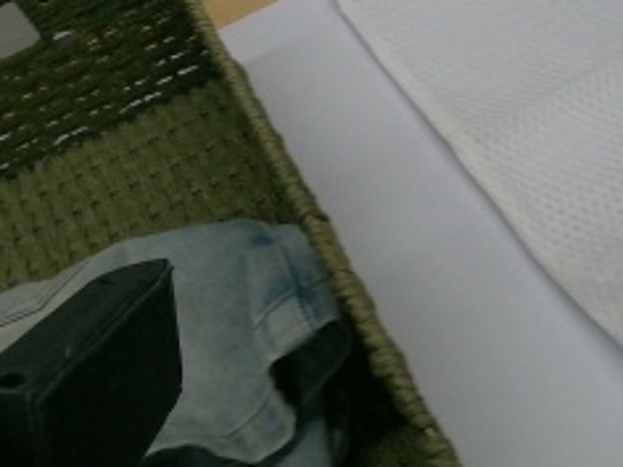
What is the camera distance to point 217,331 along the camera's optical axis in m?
0.240

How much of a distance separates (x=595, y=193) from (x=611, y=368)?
0.094 meters

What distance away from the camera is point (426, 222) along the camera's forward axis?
0.308 metres

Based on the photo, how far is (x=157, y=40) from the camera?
38.0 cm

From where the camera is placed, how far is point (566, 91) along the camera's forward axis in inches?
12.90

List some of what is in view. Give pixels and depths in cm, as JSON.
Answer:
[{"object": "basket", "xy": [3, 120], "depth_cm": 38.1}]

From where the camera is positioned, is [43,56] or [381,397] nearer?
[381,397]

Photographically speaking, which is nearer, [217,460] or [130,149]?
[217,460]

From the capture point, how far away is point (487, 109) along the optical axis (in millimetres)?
335

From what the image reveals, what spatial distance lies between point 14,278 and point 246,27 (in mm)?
230

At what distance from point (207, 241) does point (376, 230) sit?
0.334ft

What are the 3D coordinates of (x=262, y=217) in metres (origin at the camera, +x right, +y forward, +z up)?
(-0.027, 0.332, 0.009)

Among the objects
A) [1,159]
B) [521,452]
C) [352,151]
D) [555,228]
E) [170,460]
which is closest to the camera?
[170,460]

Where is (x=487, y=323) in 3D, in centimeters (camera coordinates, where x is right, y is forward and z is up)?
(8.6, 27.3, -4.4)

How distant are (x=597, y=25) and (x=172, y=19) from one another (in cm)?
26.8

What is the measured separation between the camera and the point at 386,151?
339mm

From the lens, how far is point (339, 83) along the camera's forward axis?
14.81 inches

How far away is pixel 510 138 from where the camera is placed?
321mm
